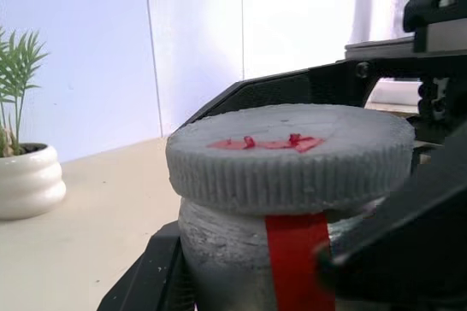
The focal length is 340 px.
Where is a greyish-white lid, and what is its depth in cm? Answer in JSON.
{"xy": [358, 161], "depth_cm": 5.6}
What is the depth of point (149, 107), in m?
0.711
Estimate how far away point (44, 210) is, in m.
0.404
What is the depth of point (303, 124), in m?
0.072
